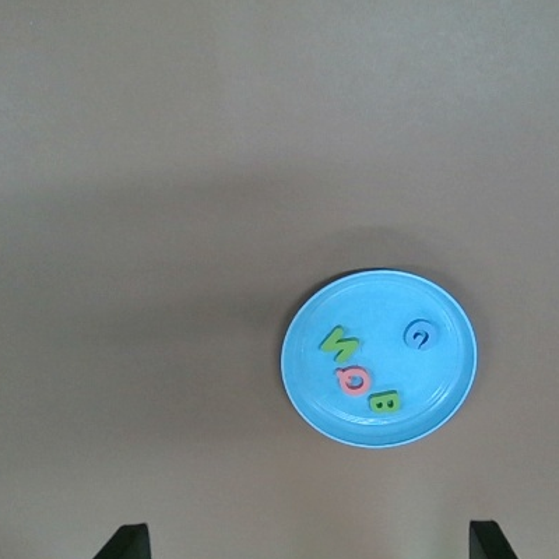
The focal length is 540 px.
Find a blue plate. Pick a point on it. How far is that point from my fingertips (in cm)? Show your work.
Where the fingertips would meet: pixel (309, 531), depth ≈ 16.4 cm
Blue plate: pixel (378, 357), depth ≈ 56.9 cm
Ahead = object depth − fingertip depth = 56.9 − 16.4 = 40.5 cm
Right of the fingertips ≈ 4.5 cm
Down from the fingertips ≈ -3.6 cm
Straight-line distance = √(ahead² + right² + down²) = √(40.5² + 4.5² + (-3.6)²) = 40.9 cm
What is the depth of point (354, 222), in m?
0.520
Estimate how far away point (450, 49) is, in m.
0.466
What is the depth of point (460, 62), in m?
0.470
